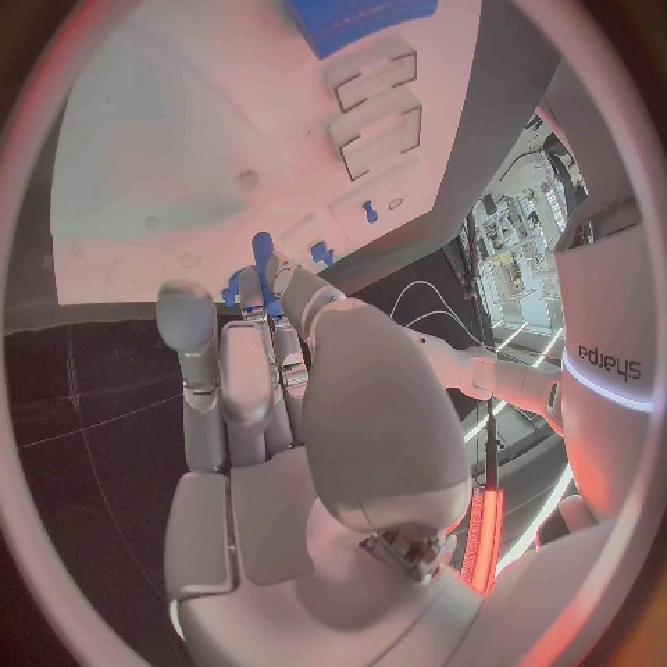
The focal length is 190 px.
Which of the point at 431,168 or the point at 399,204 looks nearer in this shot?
the point at 431,168

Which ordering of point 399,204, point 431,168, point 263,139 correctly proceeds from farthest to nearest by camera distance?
point 399,204, point 431,168, point 263,139

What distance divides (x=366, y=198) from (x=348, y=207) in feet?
0.078

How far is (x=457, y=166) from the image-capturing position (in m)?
0.179

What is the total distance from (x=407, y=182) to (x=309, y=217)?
0.424 ft

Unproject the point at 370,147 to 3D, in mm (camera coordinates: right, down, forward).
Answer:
(33, -113, 113)

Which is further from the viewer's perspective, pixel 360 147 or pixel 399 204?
pixel 399 204

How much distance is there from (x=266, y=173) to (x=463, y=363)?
19.66 inches

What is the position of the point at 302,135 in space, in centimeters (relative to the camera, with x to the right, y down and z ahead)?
(-1.7, -11.4, 10.5)

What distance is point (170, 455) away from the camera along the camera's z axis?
49.1 cm

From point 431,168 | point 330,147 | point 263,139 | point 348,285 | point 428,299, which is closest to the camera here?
point 263,139

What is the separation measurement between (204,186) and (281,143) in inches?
2.43

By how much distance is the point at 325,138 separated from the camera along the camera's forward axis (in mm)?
114

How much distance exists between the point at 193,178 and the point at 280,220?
10.0 cm

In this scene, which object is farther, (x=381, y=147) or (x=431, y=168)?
(x=431, y=168)

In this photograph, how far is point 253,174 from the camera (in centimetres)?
11.9

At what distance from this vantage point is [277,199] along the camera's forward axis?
0.507ft

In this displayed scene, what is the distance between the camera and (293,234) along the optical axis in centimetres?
21.7

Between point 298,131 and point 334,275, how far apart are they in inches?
13.30

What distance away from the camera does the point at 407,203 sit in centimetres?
24.1

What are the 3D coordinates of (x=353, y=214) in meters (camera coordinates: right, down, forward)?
(0.035, -0.123, 0.223)

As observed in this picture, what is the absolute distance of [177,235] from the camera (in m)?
0.126

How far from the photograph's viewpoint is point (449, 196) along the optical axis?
0.840 ft
